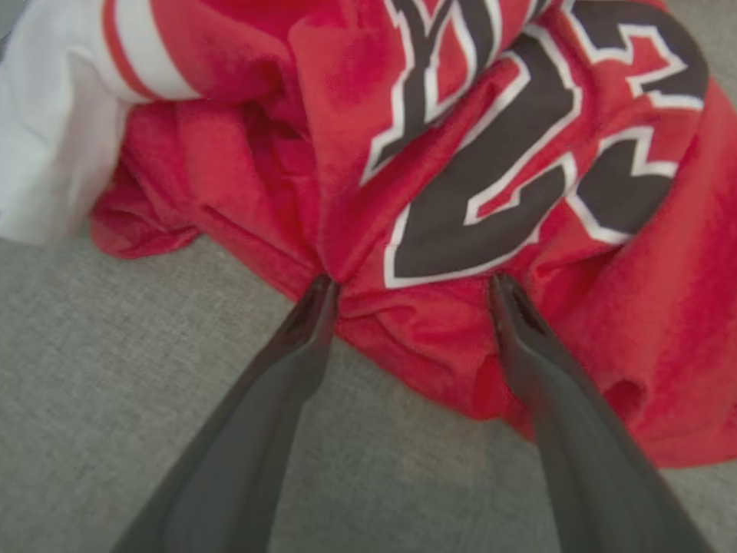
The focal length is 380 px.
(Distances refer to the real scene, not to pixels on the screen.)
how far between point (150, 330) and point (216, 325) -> 16 mm
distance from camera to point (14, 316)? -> 99 mm
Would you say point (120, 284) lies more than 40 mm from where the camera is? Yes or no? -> Yes
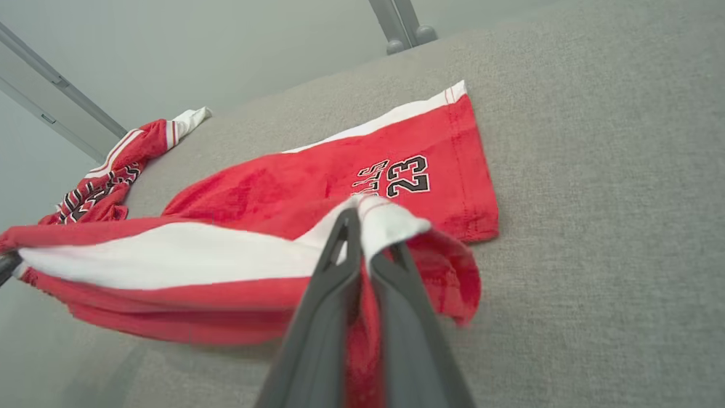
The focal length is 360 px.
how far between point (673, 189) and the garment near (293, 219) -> 235 mm
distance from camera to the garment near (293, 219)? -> 274 mm
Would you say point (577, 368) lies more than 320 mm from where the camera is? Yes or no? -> No
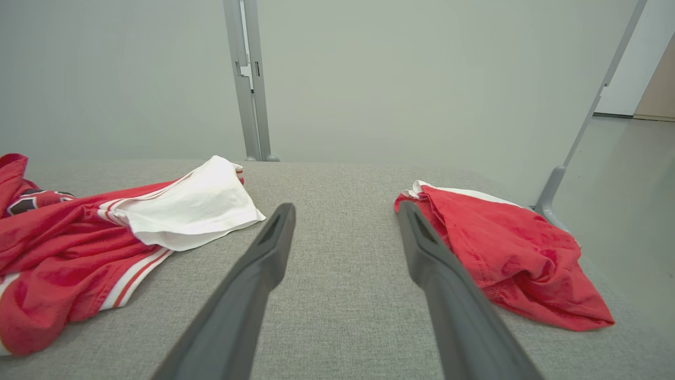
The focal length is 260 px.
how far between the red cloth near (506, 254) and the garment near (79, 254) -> 362 mm
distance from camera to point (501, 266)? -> 205 mm
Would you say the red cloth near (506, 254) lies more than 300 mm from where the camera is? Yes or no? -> No
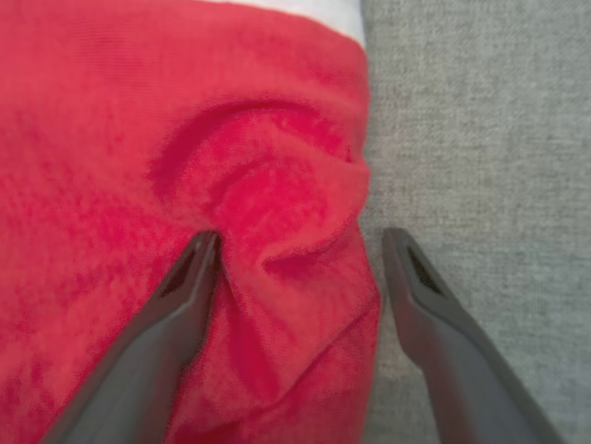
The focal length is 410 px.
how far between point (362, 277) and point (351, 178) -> 22 mm
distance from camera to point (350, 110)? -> 92 mm
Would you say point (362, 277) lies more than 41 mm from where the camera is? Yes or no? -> Yes
